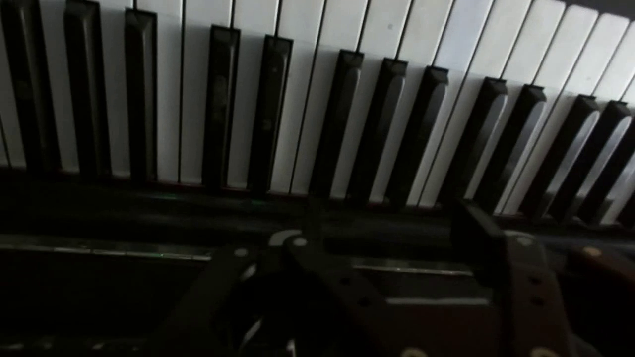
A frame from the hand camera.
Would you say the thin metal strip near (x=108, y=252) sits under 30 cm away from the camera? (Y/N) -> Y
